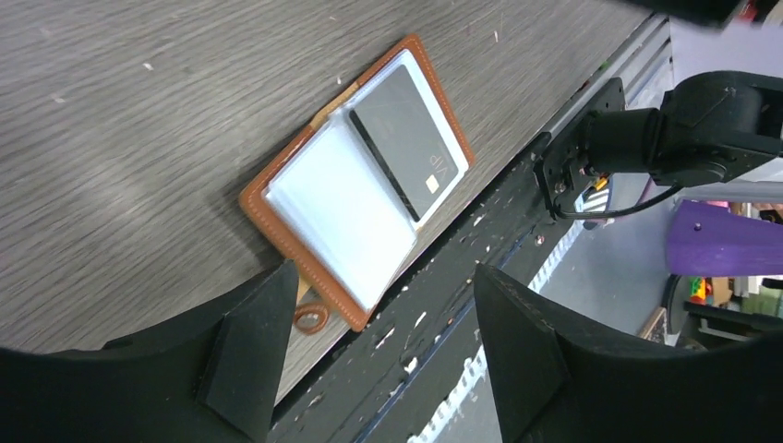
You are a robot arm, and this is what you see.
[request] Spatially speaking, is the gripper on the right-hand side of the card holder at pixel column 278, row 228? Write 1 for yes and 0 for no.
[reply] 1
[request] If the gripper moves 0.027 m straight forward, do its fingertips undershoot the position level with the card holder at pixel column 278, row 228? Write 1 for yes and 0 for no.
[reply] 1
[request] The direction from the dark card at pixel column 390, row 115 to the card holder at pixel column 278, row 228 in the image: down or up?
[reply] down
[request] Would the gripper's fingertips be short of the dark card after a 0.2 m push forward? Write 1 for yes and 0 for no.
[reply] 0
